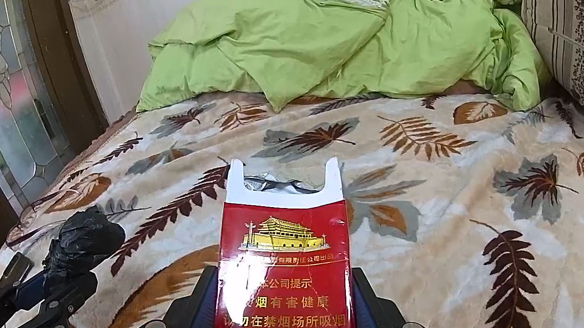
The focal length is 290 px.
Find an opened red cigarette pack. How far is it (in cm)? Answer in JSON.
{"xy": [285, 276], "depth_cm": 11.2}
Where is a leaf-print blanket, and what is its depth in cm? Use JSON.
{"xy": [475, 211], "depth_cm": 25.9}
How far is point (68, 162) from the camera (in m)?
0.885
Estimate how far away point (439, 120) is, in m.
0.443
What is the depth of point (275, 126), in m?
0.503
